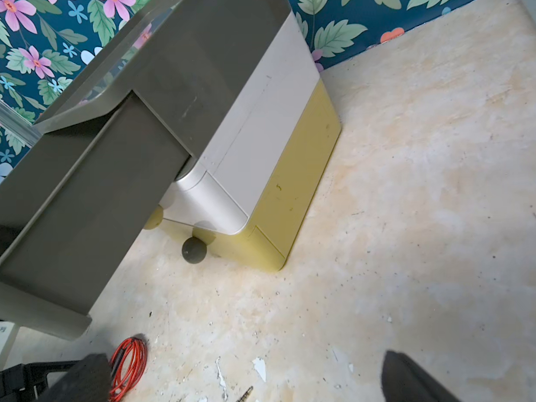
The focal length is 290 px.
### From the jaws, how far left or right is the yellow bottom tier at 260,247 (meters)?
0.019 right

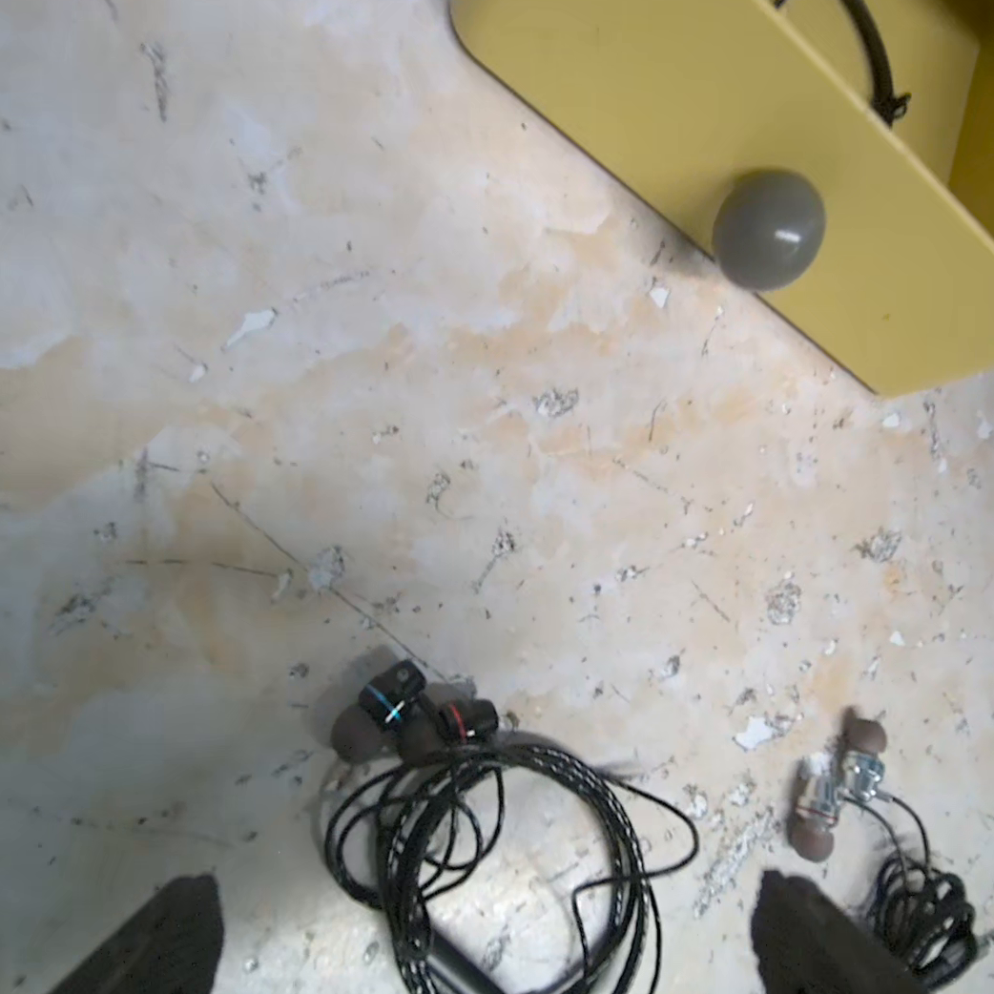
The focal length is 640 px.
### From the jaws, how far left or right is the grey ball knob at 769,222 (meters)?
0.071 right

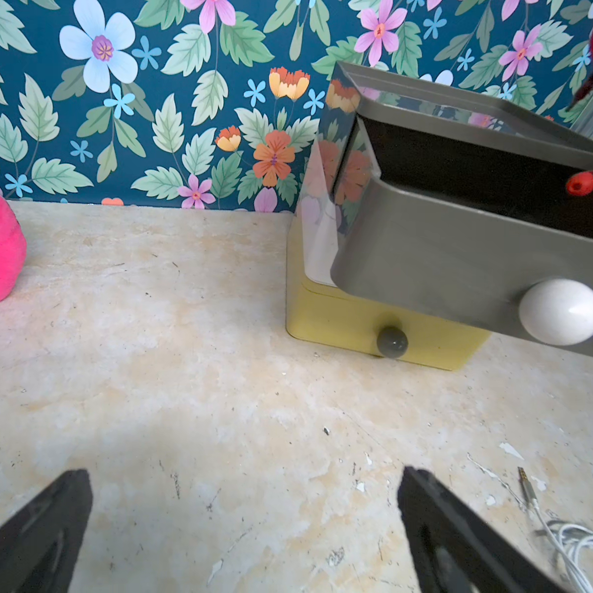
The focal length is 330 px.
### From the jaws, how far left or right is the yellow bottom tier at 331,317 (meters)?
0.080 right

